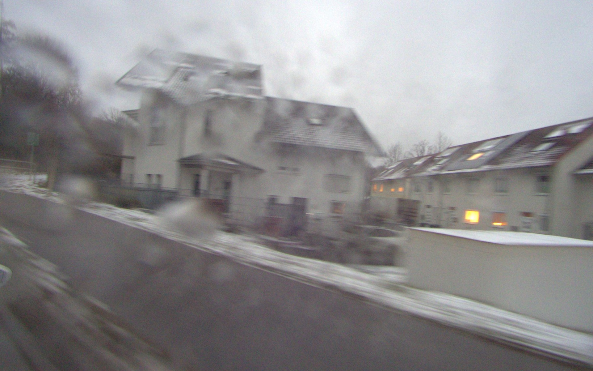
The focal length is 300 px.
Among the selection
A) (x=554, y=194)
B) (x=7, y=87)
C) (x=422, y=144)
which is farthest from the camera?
(x=422, y=144)

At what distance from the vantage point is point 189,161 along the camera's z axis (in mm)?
15927

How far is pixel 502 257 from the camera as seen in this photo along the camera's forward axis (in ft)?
22.6

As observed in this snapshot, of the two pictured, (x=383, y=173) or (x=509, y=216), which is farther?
(x=383, y=173)

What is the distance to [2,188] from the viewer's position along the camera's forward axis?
14689 mm

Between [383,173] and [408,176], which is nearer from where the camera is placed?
[408,176]

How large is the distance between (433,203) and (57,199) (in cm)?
3290

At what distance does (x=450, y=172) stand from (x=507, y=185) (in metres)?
6.15

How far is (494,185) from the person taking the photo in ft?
85.4

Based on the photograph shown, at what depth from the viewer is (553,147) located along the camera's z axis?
22.7 m

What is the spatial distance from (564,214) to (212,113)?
954 inches

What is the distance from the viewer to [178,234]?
7.68 meters

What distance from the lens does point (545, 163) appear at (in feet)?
69.6

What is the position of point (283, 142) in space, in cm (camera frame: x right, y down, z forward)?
(-86, -300, 1846)

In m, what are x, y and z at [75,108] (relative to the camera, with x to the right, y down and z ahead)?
(-31.54, -11.70, 43.31)

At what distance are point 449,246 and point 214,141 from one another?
46.5 feet

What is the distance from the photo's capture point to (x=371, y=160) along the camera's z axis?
19.0 m

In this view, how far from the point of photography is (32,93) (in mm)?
26760

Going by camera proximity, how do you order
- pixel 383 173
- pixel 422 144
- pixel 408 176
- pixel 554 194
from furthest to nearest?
1. pixel 422 144
2. pixel 383 173
3. pixel 408 176
4. pixel 554 194

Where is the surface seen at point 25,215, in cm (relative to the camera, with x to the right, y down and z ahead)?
(-712, 55, 797)

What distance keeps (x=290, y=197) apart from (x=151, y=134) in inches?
361

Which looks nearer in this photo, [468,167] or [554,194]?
[554,194]

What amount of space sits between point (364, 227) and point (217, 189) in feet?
43.0
